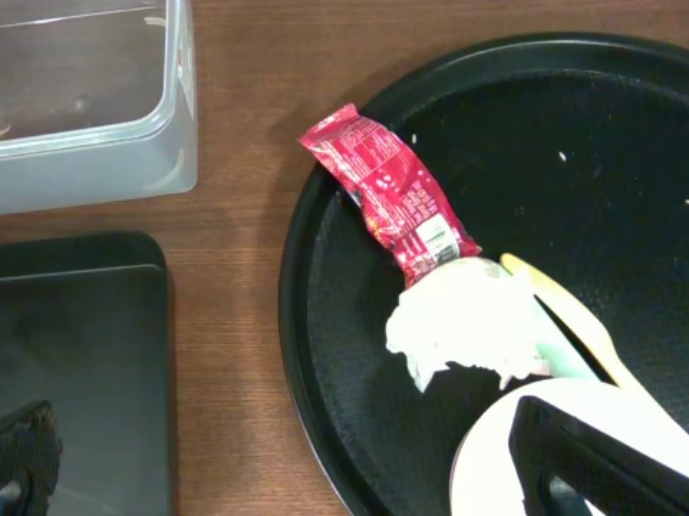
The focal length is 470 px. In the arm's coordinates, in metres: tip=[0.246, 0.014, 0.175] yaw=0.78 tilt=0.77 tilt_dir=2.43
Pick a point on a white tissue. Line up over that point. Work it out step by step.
White tissue: at (461, 321)
Where the gripper would land: (308, 414)
Gap right in the image ≈ 0.081 m
Gap up in the image ≈ 0.048 m
Image right, in the arm's axes = (cos(yaw), sin(yaw)) = (cos(0.78), sin(0.78)) = (0.711, 0.703)
Image up, in the arm's axes = (-sin(yaw), cos(yaw)) = (-0.703, 0.711)
Move = gap right · image right + gap up · image up = 0.081 · (0.711, 0.703) + 0.048 · (-0.703, 0.711) = (0.024, 0.091) m
Goal = tip + move = (0.246, 0.014) + (0.024, 0.091) = (0.270, 0.105) m
Distance to move = √(0.024² + 0.091²) = 0.094 m
Lined up to begin with (within 0.02 m)? 0.094 ≥ 0.02, so no
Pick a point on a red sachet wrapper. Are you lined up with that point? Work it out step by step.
Red sachet wrapper: at (359, 149)
Where the gripper would land: (308, 414)
Gap right in the image ≈ 0.031 m
Gap up in the image ≈ 0.149 m
Image right, in the arm's axes = (cos(yaw), sin(yaw)) = (cos(0.78), sin(0.78)) = (0.711, 0.703)
Image up, in the arm's axes = (-sin(yaw), cos(yaw)) = (-0.703, 0.711)
Move = gap right · image right + gap up · image up = 0.031 · (0.711, 0.703) + 0.149 · (-0.703, 0.711) = (-0.083, 0.128) m
Goal = tip + move = (0.246, 0.014) + (-0.083, 0.128) = (0.163, 0.142) m
Distance to move = √((-0.083)² + 0.128²) = 0.153 m
Lined up (within 0.02 m)? 0.153 ≥ 0.02, so no
